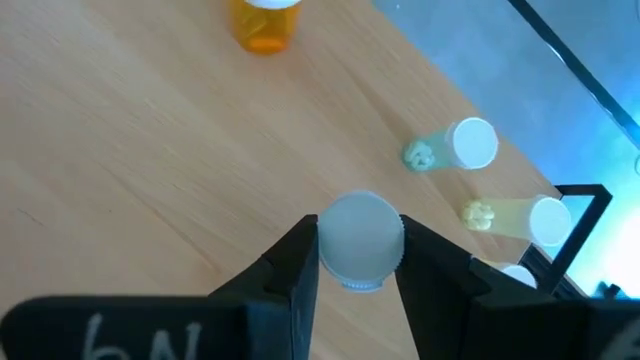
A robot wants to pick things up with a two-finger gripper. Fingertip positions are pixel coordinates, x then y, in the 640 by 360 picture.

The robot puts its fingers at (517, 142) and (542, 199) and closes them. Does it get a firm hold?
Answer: No

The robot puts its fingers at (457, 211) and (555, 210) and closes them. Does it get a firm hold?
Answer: Yes

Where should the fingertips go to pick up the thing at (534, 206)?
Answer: [[480, 169], [534, 263]]

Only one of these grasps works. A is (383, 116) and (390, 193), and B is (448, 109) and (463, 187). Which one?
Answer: B

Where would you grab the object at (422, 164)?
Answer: [[433, 111], [450, 189]]

